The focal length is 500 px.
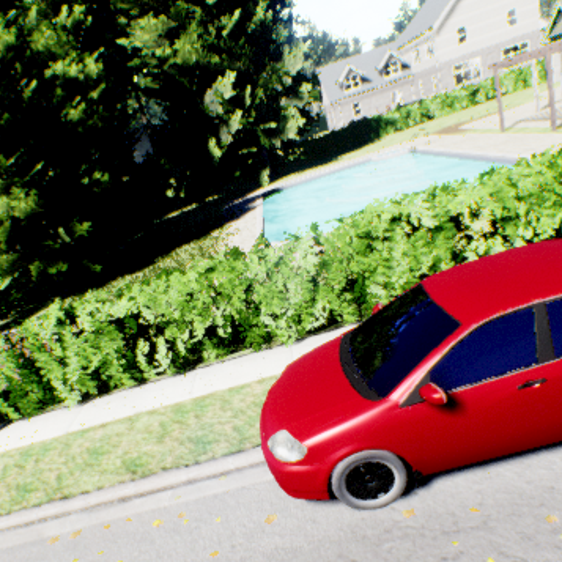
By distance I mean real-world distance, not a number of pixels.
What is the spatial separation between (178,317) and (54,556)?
443 centimetres

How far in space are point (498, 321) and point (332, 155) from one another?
45.1 m

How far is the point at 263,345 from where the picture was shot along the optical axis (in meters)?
9.22

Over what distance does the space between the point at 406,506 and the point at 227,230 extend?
820 inches

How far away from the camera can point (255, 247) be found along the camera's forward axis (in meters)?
9.36

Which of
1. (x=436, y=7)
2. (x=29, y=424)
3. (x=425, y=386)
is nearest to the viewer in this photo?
(x=425, y=386)

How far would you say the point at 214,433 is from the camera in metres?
6.70

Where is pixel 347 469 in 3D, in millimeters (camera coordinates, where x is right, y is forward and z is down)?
(612, 4525, 1776)

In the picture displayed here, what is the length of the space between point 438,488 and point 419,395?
1.10m

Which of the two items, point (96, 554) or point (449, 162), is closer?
point (96, 554)

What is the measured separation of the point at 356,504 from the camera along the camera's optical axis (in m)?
4.66

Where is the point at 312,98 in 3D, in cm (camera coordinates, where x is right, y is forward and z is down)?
(231, 4132, -1369)

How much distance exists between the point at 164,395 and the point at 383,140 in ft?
133

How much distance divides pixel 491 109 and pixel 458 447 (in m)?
41.8

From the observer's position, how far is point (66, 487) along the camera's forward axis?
21.1 feet

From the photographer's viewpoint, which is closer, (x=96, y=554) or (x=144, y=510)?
(x=96, y=554)

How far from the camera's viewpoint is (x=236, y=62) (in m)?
38.1

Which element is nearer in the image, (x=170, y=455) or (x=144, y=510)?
(x=144, y=510)

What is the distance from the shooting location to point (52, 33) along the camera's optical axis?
100ft

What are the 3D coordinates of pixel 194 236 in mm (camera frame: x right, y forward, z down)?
(-4468, 26069, -2077)

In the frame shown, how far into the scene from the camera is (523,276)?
4.84 meters

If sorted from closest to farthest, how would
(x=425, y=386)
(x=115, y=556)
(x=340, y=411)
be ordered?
1. (x=425, y=386)
2. (x=340, y=411)
3. (x=115, y=556)

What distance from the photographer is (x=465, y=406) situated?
439 centimetres
